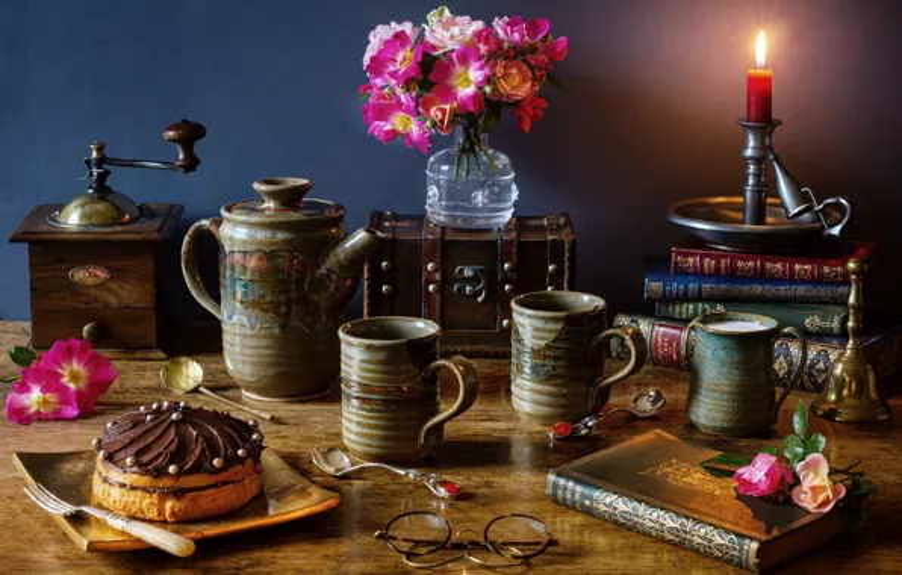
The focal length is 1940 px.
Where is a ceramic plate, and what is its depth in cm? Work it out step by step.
Location: (248, 516)
Opposite edges: (24, 495), (336, 504)
Size in the image = sqrt((336 - 24)^2 + (504 - 495)^2) = 312 px
True size: about 22.2 cm
Distance = focal length * true size / size in the image = 1940 * 22.2 / 312 = 138.0 cm
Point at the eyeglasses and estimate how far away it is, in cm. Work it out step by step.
Location: (441, 539)
Opposite edges: (376, 537), (557, 542)
Size in the image = sqrt((557 - 376)^2 + (542 - 537)^2) = 181 px
True size: about 12.6 cm
Distance = focal length * true size / size in the image = 1940 * 12.6 / 181 = 135.0 cm
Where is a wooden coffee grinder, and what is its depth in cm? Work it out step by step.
Location: (103, 256)
Opposite edges: (67, 338), (182, 120)
Size in the image = sqrt((182 - 67)^2 + (338 - 120)^2) = 246 px
True size: about 21.8 cm
Distance = focal length * true size / size in the image = 1940 * 21.8 / 246 = 171.9 cm
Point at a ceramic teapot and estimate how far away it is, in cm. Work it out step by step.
Location: (280, 288)
Opposite edges: (280, 179), (280, 400)
Size in the image = 400 - 179 = 221 px
True size: about 18.0 cm
Distance = focal length * true size / size in the image = 1940 * 18.0 / 221 = 158.0 cm
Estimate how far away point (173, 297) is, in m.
1.866
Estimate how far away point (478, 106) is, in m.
1.647
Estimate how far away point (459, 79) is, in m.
1.647
